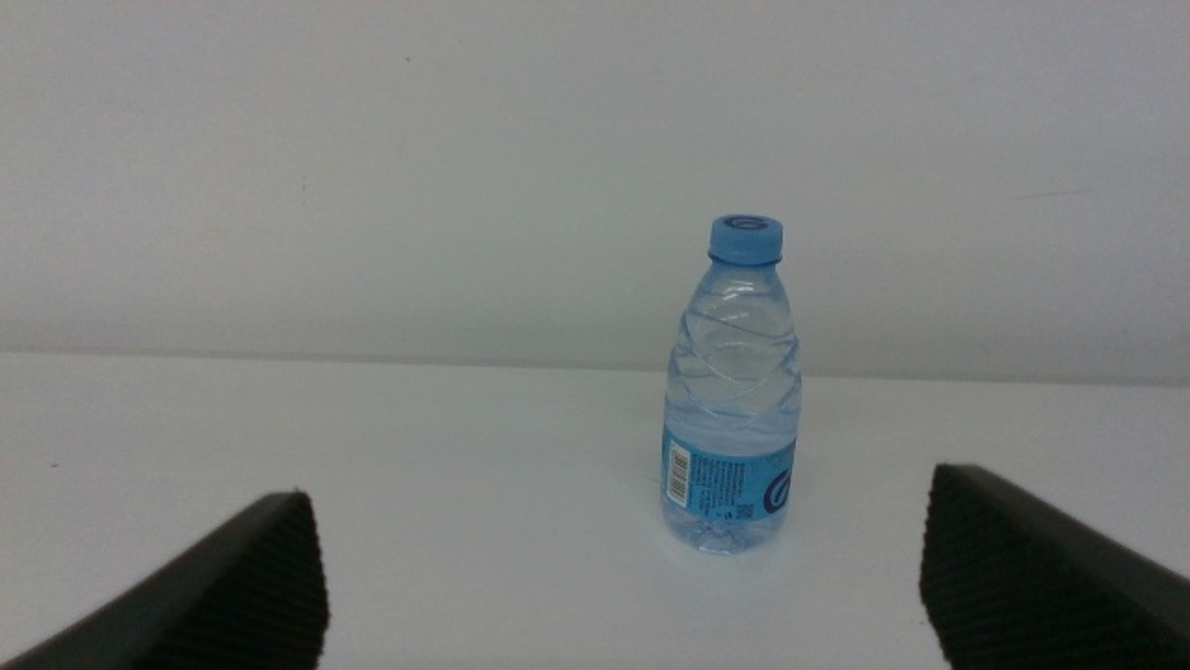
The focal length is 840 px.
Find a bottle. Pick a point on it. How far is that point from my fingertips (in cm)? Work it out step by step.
Where the fingertips would meet: at (633, 565), depth: about 11.9 cm
Bottle: at (733, 393), depth: about 37.0 cm
Ahead = object depth - fingertip depth = 37.0 - 11.9 = 25.1 cm
Right of the fingertips: about 6.0 cm
Down from the fingertips: about -0.8 cm
Straight-line distance = sqrt(ahead^2 + right^2 + down^2) = sqrt(25.1^2 + 6.0^2 + (-0.8)^2) = 25.8 cm
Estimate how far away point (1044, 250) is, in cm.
62.0
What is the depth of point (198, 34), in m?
0.577
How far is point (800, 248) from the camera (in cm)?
62.6
